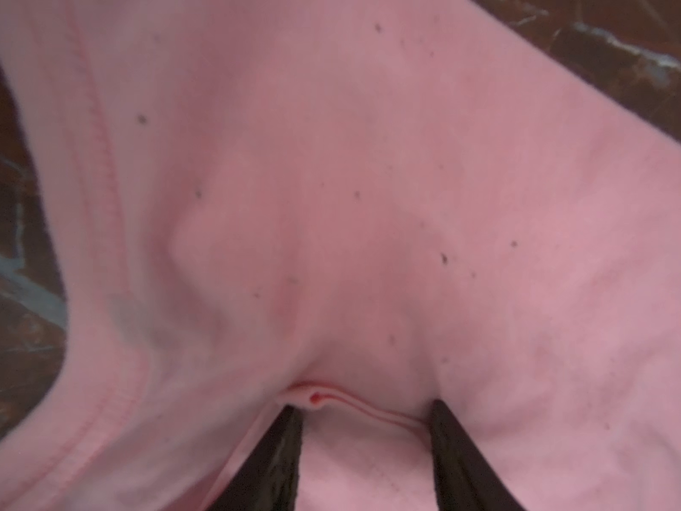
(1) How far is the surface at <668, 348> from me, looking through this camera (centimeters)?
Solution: ~9.0 cm
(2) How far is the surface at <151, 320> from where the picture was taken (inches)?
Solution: ~3.3 in
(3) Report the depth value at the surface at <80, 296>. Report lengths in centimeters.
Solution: ~8.7 cm
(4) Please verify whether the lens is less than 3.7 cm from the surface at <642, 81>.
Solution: No
